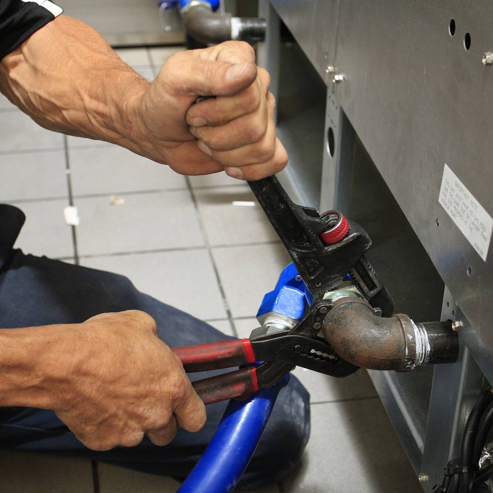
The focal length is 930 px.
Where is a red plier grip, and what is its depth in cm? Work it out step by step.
Pixel: (216, 362)
Endpoints: (173, 351), (258, 383)
Size in the image = sqrt((258 - 173)**2 + (383 - 351)**2) = 91 px
Actual size ~ 7.3 cm
Distance from the camera = focal length * actual size / size in the image = 930 * 7.3 / 91 = 74.6 cm
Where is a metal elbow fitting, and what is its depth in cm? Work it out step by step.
Pixel: (386, 338)
Endpoints: (322, 326), (458, 351)
Size in the image = sqrt((458 - 322)**2 + (351 - 326)**2) = 138 px
Actual size ~ 10.4 cm
Distance from the camera = focal length * actual size / size in the image = 930 * 10.4 / 138 = 70.1 cm
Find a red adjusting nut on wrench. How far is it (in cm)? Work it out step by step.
Pixel: (335, 227)
Endpoints: (331, 244), (337, 210)
Size in the image = sqrt((337 - 331)**2 + (244 - 210)**2) = 35 px
Actual size ~ 2.6 cm
Distance from the camera = focal length * actual size / size in the image = 930 * 2.6 / 35 = 69.1 cm
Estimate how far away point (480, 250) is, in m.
0.646
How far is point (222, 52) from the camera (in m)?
0.668
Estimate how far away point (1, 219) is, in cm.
91.6
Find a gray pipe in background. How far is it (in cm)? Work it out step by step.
Pixel: (220, 25)
Endpoints: (182, 18), (264, 33)
Size in the image = sqrt((264 - 182)**2 + (33 - 18)**2) = 83 px
Actual size ~ 11.7 cm
Distance from the camera = focal length * actual size / size in the image = 930 * 11.7 / 83 = 131.1 cm
